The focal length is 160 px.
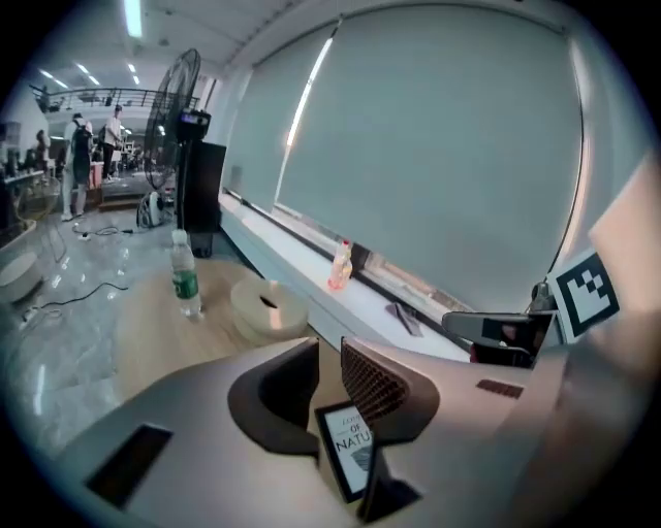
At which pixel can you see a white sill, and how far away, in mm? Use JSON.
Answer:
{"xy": [300, 257], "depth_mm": 1112}

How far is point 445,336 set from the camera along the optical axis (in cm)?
79.1

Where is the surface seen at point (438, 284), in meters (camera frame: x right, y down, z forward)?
(0.547, 0.109, 0.724)

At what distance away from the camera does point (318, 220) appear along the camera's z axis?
1.127 m

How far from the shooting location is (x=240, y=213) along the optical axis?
159.9 cm

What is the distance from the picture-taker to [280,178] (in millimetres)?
1336

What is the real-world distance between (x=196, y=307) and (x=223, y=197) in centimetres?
249.5

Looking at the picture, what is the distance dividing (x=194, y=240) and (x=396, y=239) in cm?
196.9

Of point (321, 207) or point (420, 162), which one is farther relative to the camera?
point (321, 207)

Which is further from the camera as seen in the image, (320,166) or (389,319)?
(320,166)

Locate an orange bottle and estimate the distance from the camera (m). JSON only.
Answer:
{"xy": [341, 266], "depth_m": 0.837}

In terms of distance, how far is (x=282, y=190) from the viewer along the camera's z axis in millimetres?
1338

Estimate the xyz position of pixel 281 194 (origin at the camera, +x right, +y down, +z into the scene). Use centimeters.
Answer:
(-49.2, -65.1, 135.4)

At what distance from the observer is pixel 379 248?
0.887m

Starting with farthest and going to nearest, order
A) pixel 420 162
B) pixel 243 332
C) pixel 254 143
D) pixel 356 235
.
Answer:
pixel 254 143 → pixel 356 235 → pixel 420 162 → pixel 243 332

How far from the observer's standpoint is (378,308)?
2.798 ft

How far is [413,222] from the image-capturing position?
2.495ft

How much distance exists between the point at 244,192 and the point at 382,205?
6.151 feet

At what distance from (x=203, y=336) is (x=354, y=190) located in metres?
1.022
